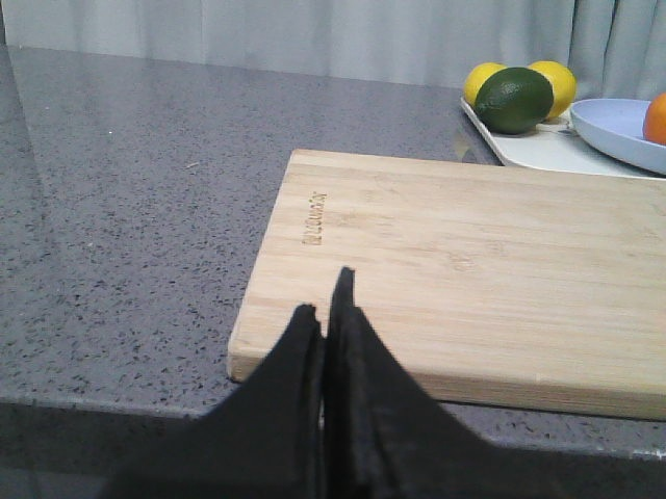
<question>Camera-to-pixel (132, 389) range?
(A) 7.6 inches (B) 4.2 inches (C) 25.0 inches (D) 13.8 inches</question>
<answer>A</answer>
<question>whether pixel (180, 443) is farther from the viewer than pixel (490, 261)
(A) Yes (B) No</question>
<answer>B</answer>
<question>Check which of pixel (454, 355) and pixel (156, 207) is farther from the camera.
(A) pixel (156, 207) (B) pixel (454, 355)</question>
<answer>A</answer>
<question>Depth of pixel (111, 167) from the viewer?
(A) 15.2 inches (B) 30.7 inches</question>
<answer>A</answer>
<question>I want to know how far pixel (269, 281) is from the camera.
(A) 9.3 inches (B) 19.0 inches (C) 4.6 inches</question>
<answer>A</answer>
